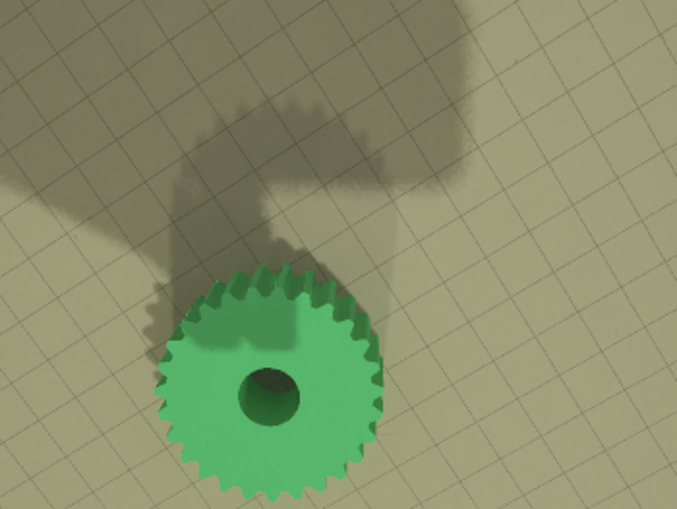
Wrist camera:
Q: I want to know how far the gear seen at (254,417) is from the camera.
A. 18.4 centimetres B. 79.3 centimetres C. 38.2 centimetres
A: A. 18.4 centimetres
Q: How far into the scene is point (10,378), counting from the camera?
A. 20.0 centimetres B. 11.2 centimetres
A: A. 20.0 centimetres
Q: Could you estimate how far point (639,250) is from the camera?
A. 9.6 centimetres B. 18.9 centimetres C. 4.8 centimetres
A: B. 18.9 centimetres
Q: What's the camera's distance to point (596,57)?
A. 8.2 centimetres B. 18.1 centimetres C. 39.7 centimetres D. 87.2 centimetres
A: B. 18.1 centimetres
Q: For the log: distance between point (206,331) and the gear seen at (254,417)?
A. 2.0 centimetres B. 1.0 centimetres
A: A. 2.0 centimetres
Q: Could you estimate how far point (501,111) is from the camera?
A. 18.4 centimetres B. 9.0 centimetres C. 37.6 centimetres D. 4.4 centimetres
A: A. 18.4 centimetres
